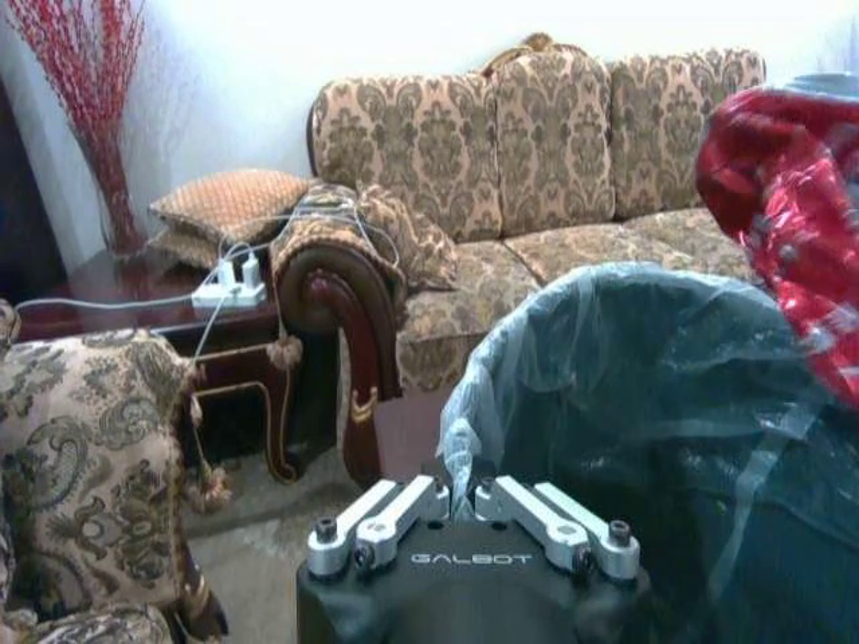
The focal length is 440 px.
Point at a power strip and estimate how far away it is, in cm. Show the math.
Pixel: (228, 294)
Opposite edges: (194, 291), (261, 279)
Size in pixels = √((261 − 194)² + (291 − 279)²) = 68 px
Actual size ≈ 21.2 cm
Depth = focal length × actual size ÷ size in pixels = 440 × 21.2 ÷ 68 = 137.2 cm
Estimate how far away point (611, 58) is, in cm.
215.2
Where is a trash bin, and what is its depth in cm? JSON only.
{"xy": [651, 389], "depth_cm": 24.9}
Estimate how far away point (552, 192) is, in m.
1.897
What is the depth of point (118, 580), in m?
0.702
